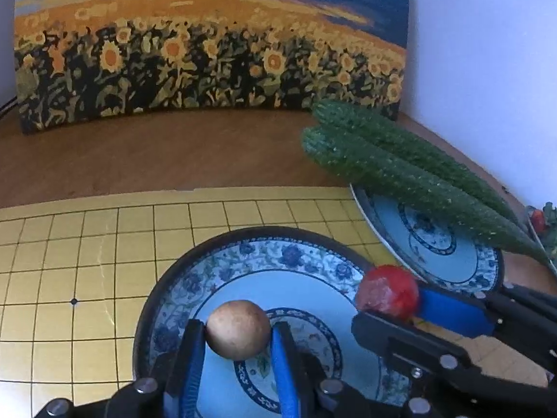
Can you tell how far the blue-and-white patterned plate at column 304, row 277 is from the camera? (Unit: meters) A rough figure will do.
Roughly 0.17 meters
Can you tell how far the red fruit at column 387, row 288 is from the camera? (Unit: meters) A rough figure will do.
Roughly 0.11 meters
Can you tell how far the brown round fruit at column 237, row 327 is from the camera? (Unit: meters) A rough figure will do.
Roughly 0.11 meters
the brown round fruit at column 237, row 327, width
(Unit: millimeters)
Roughly 26 millimeters
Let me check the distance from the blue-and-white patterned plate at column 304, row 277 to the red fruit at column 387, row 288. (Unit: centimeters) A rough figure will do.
Roughly 6 centimeters
